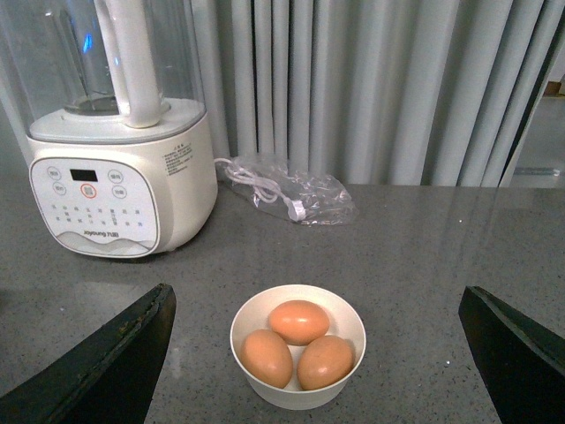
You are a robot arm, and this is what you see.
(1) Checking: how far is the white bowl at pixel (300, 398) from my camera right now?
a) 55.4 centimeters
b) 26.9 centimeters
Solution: b)
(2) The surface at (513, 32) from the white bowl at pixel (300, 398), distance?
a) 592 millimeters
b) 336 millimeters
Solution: a)
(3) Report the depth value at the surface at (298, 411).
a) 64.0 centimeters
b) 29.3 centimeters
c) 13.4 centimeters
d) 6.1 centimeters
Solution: b)
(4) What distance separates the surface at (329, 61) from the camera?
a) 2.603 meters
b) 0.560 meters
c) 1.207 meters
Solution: b)
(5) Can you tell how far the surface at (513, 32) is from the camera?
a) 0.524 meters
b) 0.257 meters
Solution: a)
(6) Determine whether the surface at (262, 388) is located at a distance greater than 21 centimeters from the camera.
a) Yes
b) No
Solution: a)
